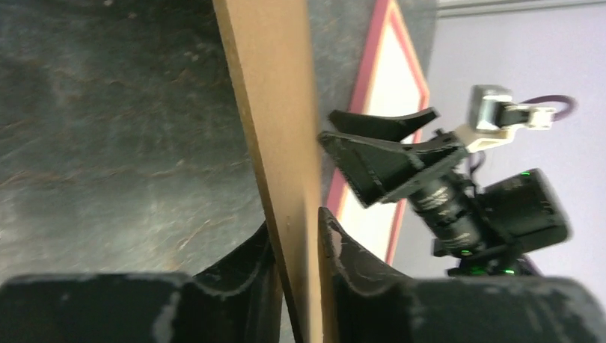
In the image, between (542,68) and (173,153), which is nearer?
(173,153)

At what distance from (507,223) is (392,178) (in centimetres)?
12.5

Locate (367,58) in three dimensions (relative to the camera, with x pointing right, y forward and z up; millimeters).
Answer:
(90, 452, 158)

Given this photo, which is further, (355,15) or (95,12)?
(355,15)

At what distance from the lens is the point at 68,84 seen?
166 mm

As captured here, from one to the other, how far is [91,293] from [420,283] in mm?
34

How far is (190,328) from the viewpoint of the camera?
3.3cm

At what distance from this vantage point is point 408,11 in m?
0.593

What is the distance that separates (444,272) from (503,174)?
255 mm

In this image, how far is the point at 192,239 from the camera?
251 millimetres

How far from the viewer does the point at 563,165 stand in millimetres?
654

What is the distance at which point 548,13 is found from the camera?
706 mm

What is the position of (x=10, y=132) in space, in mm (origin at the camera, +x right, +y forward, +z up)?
(-136, 150, 18)

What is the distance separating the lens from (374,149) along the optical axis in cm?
29.1

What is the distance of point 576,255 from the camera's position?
0.622 meters

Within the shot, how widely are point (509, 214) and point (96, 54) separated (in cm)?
35.0

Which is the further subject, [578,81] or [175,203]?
[578,81]

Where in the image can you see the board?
[271, 106]
